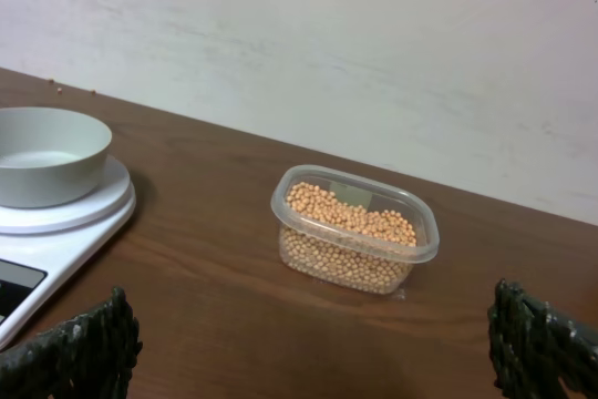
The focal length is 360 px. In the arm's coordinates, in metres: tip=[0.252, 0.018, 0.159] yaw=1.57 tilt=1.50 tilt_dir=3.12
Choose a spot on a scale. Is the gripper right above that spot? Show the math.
Scale: pixel (23, 247)
Going straight down, the gripper lands: below the picture
Error right in the picture ≈ -0.196 m
Error up in the picture ≈ 0.155 m
Picture right, in the arm's axes = (cos(yaw), sin(yaw)) = (cos(1.57), sin(1.57)) = (0.001, 1.000)
Picture up, in the arm's axes = (-sin(yaw), cos(yaw)) = (-1.000, 0.001)
Move = error right × picture right + error up × picture up = -0.196 × (0.001, 1.000) + 0.155 × (-1.000, 0.001) = (-0.155, -0.196) m
New position = tip + move = (0.252, 0.018) + (-0.155, -0.196) = (0.097, -0.178) m
Distance to move = √((-0.155)² + (-0.196)²) = 0.250 m
Lined up (within 0.02 m)? 0.250 ≥ 0.02, so no
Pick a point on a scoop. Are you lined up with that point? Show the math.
Scoop: pixel (30, 150)
Going straight down, the gripper lands: below the picture
Error right in the picture ≈ -0.252 m
Error up in the picture ≈ 0.256 m
Picture right, in the arm's axes = (cos(yaw), sin(yaw)) = (cos(1.57), sin(1.57)) = (0.001, 1.000)
Picture up, in the arm's axes = (-sin(yaw), cos(yaw)) = (-1.000, 0.001)
Move = error right × picture right + error up × picture up = -0.252 × (0.001, 1.000) + 0.256 × (-1.000, 0.001) = (-0.256, -0.252) m
New position = tip + move = (0.252, 0.018) + (-0.256, -0.252) = (-0.004, -0.234) m
Distance to move = √((-0.256)² + (-0.252)²) = 0.359 m
Lined up (within 0.02 m)? 0.359 ≥ 0.02, so no
